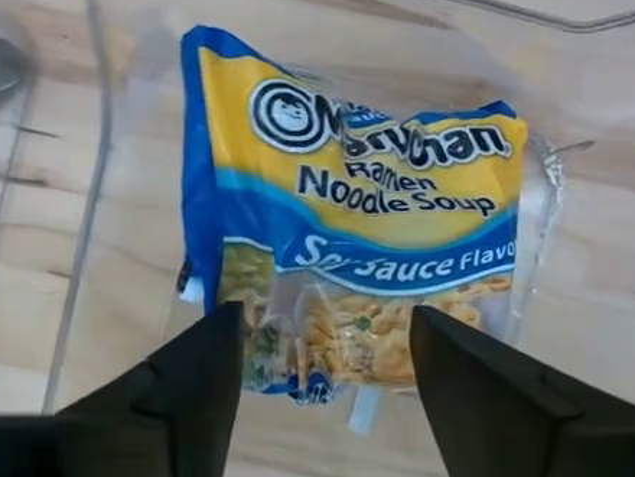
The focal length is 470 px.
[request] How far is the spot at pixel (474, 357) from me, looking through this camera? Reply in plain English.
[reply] Looking through the camera, the spot at pixel (474, 357) is about 3.0 inches away.
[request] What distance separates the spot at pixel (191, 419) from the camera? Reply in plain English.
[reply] In this image, the depth of the spot at pixel (191, 419) is roughly 2.5 inches.
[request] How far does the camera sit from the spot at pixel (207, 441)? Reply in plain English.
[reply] The distance between the lens and the spot at pixel (207, 441) is 2.8 inches.
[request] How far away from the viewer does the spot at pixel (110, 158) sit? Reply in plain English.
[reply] Along the camera's viewing axis, the spot at pixel (110, 158) is 7.5 inches out.
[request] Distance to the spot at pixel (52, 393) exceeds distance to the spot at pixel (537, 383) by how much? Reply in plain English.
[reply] Taking the spot at pixel (537, 383) as the reference, the spot at pixel (52, 393) is farther away by 5.0 inches.
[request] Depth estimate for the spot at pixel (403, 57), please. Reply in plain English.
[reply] The z-distance from the camera to the spot at pixel (403, 57) is 7.7 inches.
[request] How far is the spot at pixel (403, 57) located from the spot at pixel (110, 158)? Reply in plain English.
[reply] The spot at pixel (110, 158) lies at a distance from the spot at pixel (403, 57) of about 5.1 inches.
